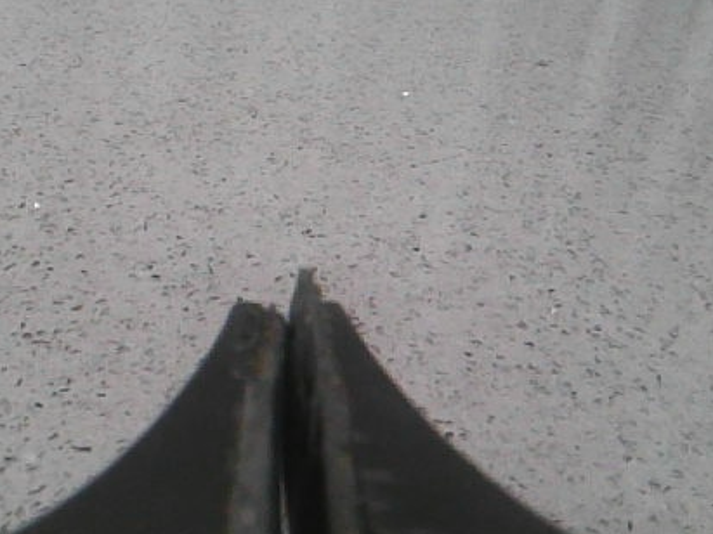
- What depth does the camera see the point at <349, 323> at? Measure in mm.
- 113 mm
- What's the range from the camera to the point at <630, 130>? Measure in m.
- 0.351 m
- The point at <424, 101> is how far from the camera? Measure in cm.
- 34.8 cm
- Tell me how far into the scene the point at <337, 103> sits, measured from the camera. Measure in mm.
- 335 mm
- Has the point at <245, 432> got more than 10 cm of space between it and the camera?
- no
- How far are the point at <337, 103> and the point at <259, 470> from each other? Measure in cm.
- 27.0 cm
